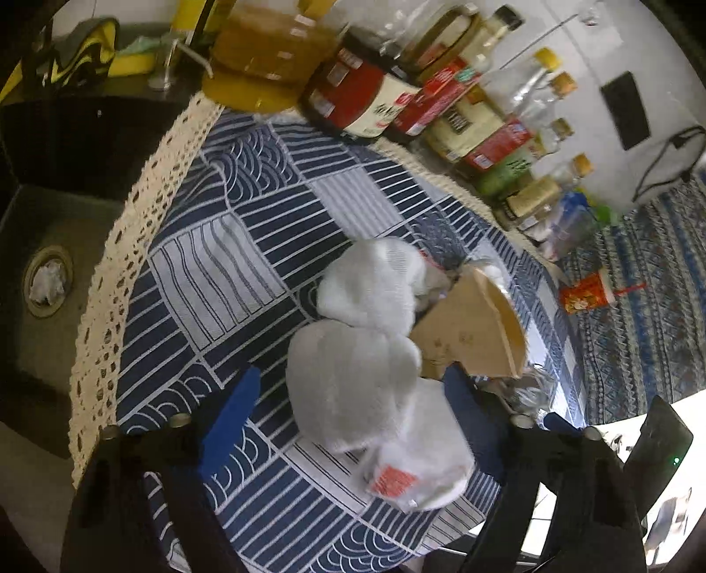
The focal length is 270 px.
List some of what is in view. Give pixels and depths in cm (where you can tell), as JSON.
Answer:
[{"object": "crumpled white scrap", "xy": [46, 282]}, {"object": "soft white crumpled tissue wad", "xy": [349, 384], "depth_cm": 11.3}, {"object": "thin crinkly plastic wrapper", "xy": [415, 472], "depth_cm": 10.9}, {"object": "sink", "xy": [49, 212]}]

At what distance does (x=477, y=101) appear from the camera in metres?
0.23

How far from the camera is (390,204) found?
0.869 ft

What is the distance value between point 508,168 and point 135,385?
0.50 metres

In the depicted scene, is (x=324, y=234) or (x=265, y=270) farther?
(x=324, y=234)

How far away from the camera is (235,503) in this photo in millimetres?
111

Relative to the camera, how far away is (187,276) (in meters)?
0.14

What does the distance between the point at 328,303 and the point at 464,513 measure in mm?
245

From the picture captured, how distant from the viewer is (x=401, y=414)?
10.8 cm

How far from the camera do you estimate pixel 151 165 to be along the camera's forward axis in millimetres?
144

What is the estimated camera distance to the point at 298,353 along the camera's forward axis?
5.16 inches

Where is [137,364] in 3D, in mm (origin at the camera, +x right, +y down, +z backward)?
(-120, 38, -111)

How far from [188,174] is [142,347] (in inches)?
4.97

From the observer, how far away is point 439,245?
28.6 cm

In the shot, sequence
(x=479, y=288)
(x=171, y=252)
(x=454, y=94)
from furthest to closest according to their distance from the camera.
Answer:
(x=454, y=94)
(x=479, y=288)
(x=171, y=252)

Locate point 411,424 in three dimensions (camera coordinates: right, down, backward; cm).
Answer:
(2.6, 5.8, -11.1)

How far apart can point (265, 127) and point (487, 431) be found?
0.28m

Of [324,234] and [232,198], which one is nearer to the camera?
[232,198]
